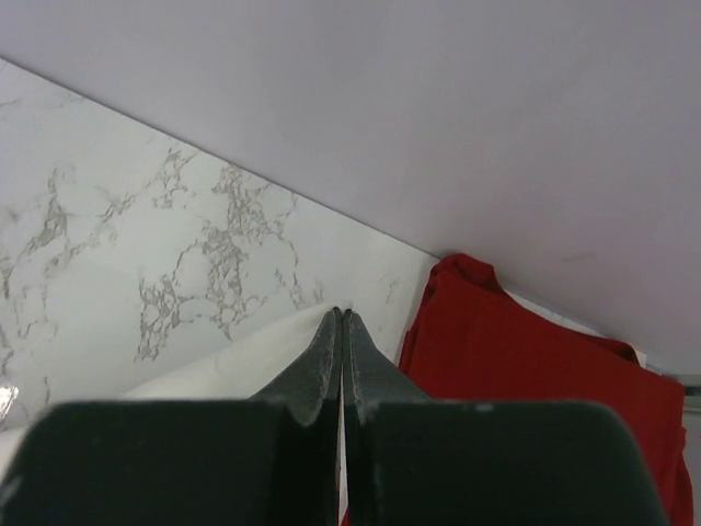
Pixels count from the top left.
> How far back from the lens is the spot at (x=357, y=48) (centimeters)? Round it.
17 centimeters
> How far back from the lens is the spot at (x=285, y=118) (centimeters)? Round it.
23 centimeters
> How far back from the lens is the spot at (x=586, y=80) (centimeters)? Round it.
15 centimeters
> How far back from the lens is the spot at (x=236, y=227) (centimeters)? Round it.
28 centimeters
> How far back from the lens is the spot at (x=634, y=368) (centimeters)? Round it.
31 centimeters
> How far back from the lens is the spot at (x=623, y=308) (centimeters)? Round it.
29 centimeters
